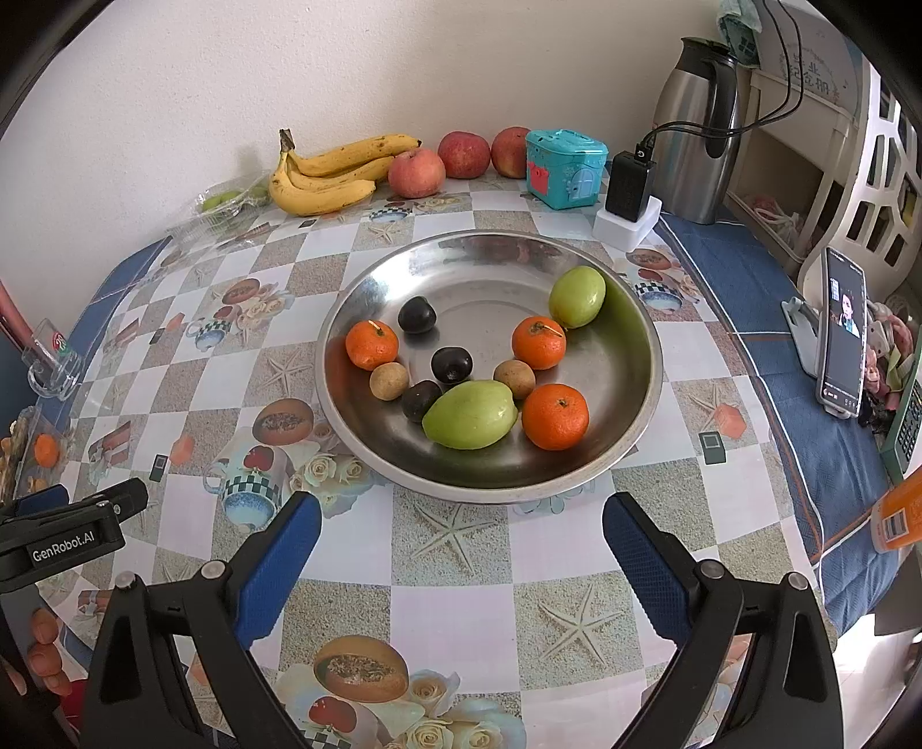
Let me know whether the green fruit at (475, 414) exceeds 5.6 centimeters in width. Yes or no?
no
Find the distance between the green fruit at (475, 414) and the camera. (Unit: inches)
7.5 inches
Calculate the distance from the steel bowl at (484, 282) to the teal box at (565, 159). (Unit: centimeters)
18.1 centimeters
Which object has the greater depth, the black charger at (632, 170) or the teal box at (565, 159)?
the teal box
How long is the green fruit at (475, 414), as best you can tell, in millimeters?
53 millimeters
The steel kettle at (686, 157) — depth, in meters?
0.310 meters
